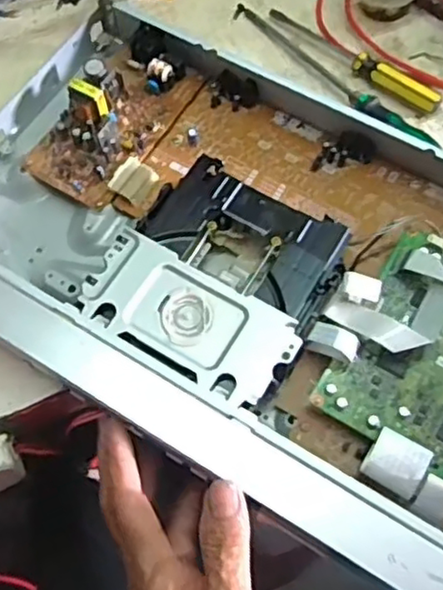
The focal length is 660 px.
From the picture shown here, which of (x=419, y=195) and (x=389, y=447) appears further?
(x=419, y=195)

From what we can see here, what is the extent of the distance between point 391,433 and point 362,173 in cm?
19.7

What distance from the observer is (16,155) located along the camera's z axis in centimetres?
51.2

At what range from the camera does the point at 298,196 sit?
1.592 ft

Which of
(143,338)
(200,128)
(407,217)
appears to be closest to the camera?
(143,338)

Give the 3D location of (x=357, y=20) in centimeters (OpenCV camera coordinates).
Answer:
(11.9, -24.0, 57.6)

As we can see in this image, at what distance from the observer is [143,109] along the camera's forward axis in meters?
0.510

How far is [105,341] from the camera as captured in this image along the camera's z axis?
1.336 feet

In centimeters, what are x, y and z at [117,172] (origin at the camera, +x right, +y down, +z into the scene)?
(-7.6, -9.0, 48.4)

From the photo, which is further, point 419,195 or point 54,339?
point 419,195

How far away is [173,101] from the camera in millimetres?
514

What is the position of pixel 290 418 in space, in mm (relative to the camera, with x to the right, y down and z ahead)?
(44, 78, 422)

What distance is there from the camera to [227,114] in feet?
1.680

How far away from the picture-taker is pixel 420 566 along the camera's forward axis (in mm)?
352

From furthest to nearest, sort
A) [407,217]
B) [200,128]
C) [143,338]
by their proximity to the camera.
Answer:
[200,128] > [407,217] > [143,338]

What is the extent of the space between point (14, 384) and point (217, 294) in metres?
0.151

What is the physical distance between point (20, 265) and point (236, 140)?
18.6cm

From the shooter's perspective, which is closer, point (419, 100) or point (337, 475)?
point (337, 475)

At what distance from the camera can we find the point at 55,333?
1.342ft

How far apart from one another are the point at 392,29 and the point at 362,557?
17.16 inches

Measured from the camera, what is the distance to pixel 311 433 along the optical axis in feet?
1.375

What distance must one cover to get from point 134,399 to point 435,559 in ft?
0.609

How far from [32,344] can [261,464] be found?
156mm
